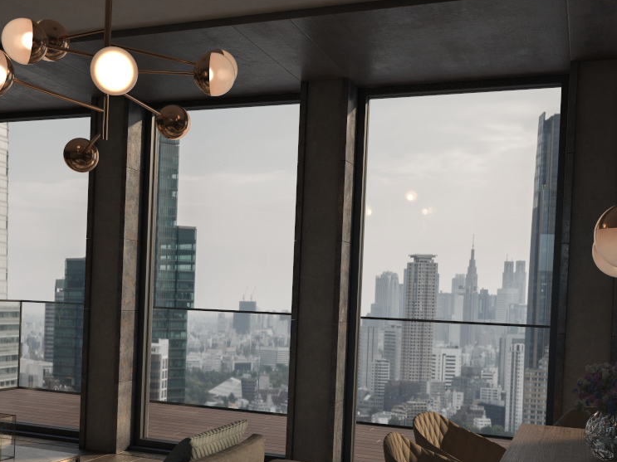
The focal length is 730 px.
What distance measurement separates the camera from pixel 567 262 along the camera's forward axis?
488 centimetres

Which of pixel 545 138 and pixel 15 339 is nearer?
pixel 545 138

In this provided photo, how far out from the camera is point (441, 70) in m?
5.33

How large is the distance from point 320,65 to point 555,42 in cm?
157

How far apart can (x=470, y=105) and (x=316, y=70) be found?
3.78 ft

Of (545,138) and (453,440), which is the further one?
(545,138)

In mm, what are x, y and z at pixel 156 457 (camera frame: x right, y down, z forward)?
(-1256, 1866, 5877)

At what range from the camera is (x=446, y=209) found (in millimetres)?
5506

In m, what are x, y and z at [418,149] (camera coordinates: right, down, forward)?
(0.83, -0.60, 5.63)

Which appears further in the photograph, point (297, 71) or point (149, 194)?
point (149, 194)

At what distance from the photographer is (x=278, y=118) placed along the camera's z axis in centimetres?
607

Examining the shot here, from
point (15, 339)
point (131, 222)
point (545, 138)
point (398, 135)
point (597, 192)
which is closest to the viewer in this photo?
point (597, 192)

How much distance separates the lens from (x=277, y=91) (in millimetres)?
5997

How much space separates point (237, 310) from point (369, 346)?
3.82 ft

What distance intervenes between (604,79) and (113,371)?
4.33 m

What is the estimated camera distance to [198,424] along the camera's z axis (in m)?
6.04

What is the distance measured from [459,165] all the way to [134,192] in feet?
8.89

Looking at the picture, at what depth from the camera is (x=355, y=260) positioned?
5668 millimetres

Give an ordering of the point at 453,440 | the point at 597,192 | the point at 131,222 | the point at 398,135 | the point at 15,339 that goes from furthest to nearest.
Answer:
the point at 15,339 > the point at 131,222 > the point at 398,135 > the point at 597,192 > the point at 453,440

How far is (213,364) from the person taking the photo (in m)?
6.05

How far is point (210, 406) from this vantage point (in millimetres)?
6022

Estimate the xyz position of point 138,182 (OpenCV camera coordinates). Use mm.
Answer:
(-1457, -407, 6338)

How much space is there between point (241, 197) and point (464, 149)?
1.84 metres
